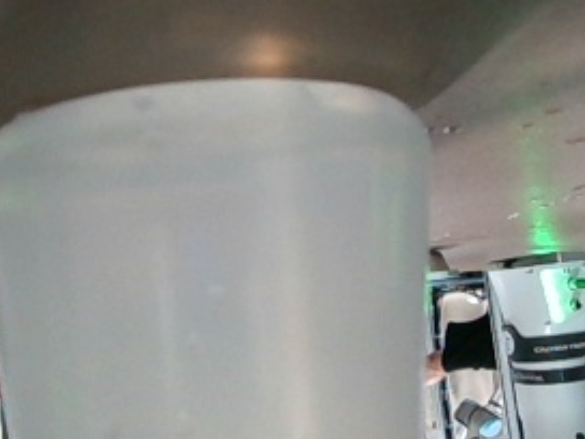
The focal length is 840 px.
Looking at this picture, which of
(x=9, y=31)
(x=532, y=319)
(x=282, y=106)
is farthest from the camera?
(x=532, y=319)

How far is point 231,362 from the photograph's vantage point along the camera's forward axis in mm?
104

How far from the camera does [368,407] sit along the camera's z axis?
0.114m

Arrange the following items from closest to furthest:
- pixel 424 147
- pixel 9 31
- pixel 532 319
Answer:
1. pixel 9 31
2. pixel 424 147
3. pixel 532 319

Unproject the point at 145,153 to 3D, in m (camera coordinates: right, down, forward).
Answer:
(-0.018, -0.008, 0.100)

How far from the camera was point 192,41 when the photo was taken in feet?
0.303

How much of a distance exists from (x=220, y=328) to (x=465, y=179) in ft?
0.473

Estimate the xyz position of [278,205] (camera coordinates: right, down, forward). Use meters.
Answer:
(-0.002, -0.002, 0.103)

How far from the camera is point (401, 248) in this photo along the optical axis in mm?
118

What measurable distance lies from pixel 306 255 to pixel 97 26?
39 millimetres

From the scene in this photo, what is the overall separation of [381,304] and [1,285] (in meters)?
0.052

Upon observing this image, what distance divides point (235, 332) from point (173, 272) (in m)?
0.011

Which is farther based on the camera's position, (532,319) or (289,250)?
(532,319)

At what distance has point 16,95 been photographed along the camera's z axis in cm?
10.6

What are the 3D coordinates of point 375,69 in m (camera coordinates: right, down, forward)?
(0.011, -0.020, 0.111)

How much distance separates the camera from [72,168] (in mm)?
102

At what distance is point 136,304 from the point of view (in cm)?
10.2

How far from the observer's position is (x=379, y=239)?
4.46 inches

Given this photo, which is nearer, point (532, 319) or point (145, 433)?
point (145, 433)

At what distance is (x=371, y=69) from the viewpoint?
111 mm

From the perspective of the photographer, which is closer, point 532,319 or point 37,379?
point 37,379
